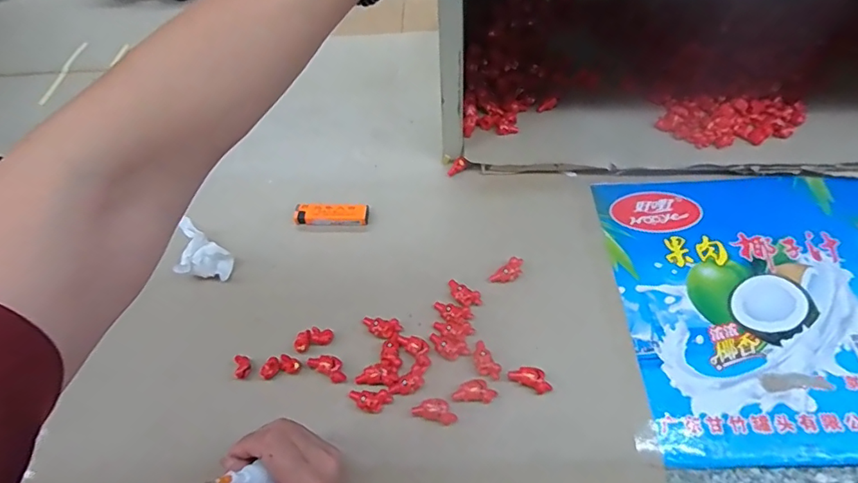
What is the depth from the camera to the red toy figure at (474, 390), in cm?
44.6
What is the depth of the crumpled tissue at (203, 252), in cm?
51.7
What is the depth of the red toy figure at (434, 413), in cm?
43.7
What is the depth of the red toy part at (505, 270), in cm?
50.6
